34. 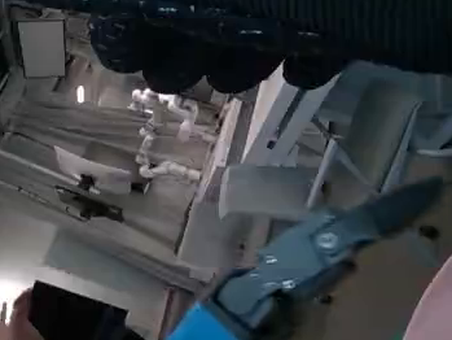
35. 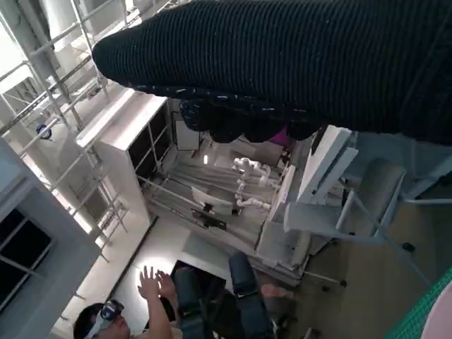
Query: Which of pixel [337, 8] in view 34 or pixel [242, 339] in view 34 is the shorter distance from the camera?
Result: Pixel [337, 8] in view 34
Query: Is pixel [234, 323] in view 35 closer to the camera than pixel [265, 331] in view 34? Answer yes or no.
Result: No
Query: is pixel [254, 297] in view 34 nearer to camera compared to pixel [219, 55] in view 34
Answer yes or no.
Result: No
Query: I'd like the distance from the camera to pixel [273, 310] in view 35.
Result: 383.4 cm
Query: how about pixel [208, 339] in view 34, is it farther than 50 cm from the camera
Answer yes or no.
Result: No
